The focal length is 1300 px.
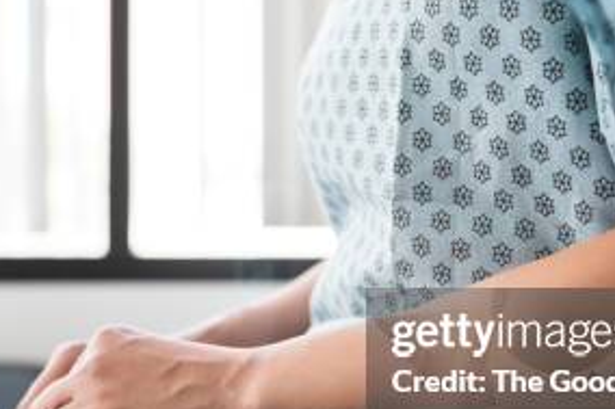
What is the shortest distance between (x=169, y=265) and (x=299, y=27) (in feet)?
1.68

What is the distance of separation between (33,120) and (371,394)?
1.78 meters

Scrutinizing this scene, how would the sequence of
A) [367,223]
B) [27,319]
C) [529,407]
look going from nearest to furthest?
1. [529,407]
2. [367,223]
3. [27,319]

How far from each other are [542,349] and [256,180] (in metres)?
1.80

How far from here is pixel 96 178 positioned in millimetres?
2431

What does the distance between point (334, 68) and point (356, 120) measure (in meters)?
0.06

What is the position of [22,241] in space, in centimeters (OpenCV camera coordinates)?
(-54, 7, 243)

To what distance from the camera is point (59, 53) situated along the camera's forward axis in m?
2.38

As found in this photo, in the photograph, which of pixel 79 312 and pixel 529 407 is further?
pixel 79 312

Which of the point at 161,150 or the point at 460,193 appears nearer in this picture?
the point at 460,193

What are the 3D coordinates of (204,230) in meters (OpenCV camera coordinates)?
(-0.20, 0.05, 2.48)

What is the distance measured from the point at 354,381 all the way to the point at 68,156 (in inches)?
70.1

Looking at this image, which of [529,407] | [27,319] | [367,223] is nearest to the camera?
[529,407]

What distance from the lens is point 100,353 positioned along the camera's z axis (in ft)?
2.60

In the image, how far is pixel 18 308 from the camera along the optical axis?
2.31m

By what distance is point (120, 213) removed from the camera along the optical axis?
2.38 m

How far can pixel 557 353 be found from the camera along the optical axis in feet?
2.24

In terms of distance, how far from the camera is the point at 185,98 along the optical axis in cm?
243

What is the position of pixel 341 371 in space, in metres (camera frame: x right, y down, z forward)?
(0.02, 0.09, 0.71)

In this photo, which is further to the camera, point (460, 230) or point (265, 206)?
point (265, 206)

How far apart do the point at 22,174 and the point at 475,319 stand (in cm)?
183

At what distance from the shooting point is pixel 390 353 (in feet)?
2.31

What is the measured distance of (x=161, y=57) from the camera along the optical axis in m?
2.41
